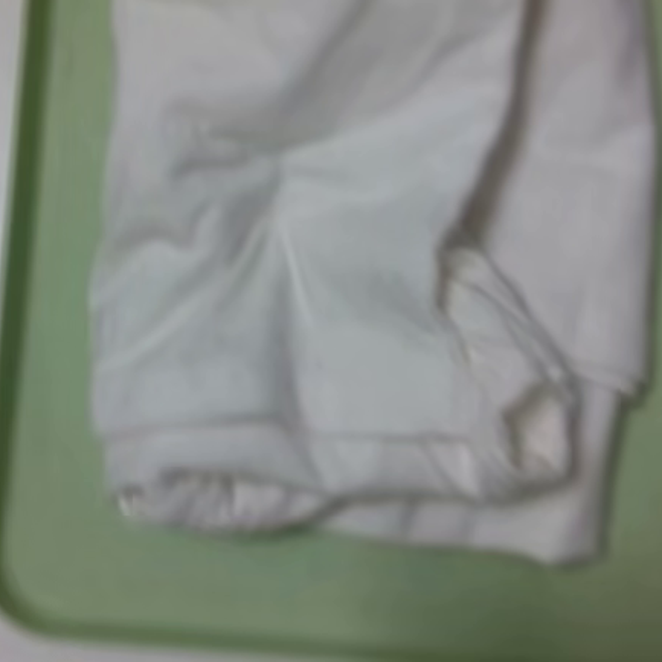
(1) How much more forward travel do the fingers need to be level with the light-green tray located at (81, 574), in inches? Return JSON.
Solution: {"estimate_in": 5.8}
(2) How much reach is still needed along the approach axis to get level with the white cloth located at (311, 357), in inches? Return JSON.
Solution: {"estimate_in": 6.2}
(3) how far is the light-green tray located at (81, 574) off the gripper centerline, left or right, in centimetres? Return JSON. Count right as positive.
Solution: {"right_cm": -7.1}
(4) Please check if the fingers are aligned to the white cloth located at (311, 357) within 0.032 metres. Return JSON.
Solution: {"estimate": false}
